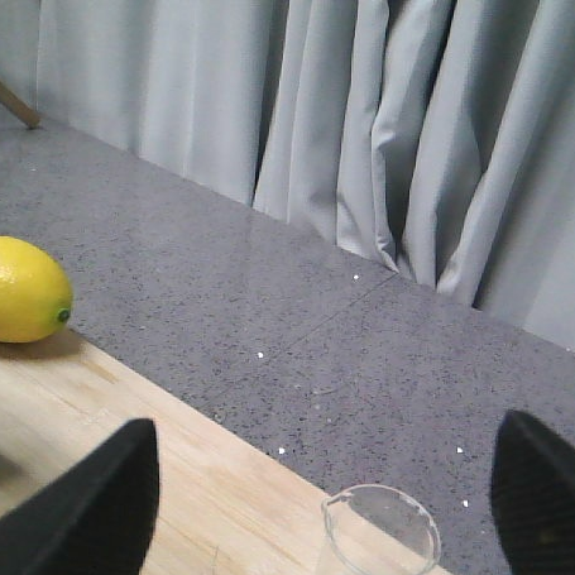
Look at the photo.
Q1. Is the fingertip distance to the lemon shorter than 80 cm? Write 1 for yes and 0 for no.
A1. 1

